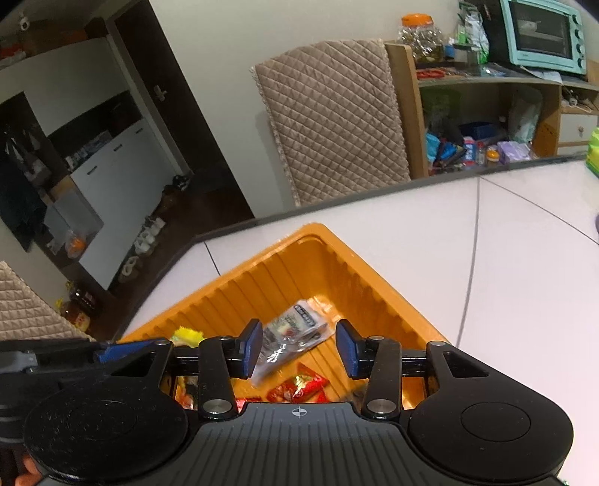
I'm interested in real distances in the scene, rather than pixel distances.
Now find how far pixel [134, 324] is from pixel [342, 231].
Looks like 326 mm.
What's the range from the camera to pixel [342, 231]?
The camera is 349 mm from pixel [342, 231].
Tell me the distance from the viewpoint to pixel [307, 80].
Estimated at 754 mm.
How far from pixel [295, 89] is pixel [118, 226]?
roughly 1859 mm
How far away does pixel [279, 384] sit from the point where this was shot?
Looks like 210 mm.
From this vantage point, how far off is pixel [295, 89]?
It's roughly 775 mm from the lens.
